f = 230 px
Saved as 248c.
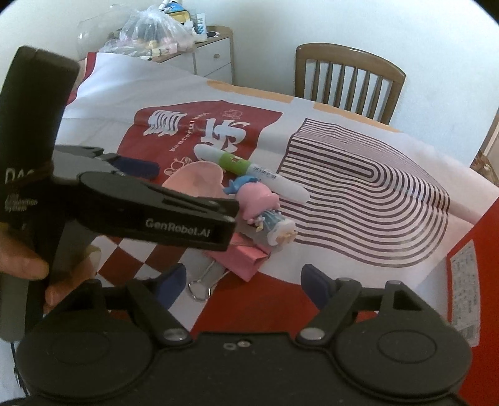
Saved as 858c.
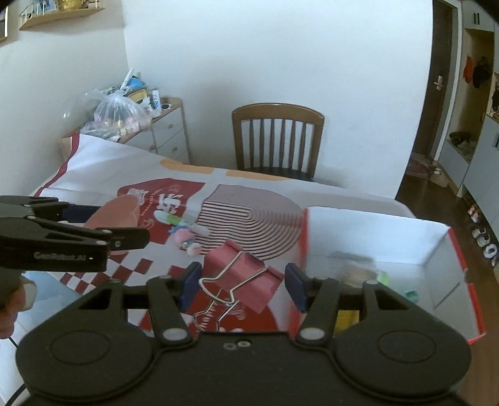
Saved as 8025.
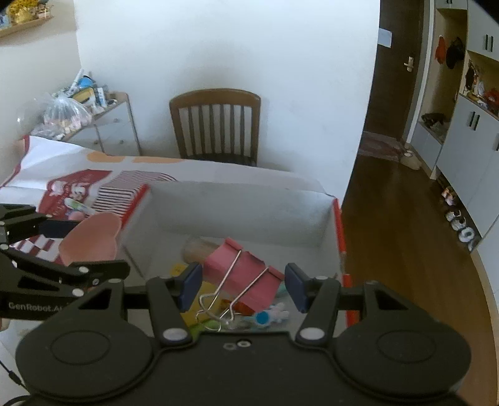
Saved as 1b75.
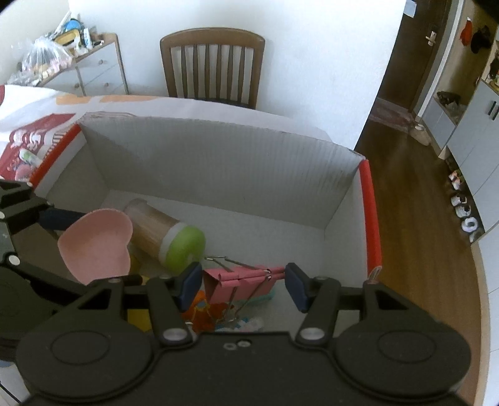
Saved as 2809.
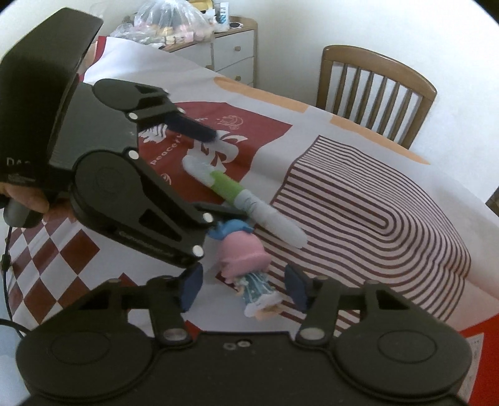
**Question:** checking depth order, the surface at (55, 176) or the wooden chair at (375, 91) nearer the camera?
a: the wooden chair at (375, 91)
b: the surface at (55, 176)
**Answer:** b

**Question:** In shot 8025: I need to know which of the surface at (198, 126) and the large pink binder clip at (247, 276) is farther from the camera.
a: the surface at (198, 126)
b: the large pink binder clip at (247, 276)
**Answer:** a

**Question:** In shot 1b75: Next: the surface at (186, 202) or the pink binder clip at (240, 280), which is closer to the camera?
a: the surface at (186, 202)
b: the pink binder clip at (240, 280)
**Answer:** b

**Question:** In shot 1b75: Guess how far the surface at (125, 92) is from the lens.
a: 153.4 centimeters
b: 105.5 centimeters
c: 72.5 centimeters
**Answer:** b

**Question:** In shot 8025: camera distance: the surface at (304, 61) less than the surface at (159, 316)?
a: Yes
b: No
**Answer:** b

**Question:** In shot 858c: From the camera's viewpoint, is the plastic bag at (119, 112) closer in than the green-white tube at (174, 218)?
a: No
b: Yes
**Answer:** a

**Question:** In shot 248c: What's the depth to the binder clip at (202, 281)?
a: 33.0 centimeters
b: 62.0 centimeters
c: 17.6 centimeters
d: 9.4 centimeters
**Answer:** c

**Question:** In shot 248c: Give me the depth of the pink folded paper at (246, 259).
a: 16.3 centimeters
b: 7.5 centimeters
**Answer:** a

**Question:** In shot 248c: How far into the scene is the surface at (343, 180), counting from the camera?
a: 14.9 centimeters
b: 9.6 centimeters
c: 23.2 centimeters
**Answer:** c

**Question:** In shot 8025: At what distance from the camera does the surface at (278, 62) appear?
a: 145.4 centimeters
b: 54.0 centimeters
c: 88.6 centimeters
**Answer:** c

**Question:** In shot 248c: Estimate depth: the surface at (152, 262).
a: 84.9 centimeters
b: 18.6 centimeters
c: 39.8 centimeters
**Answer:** b

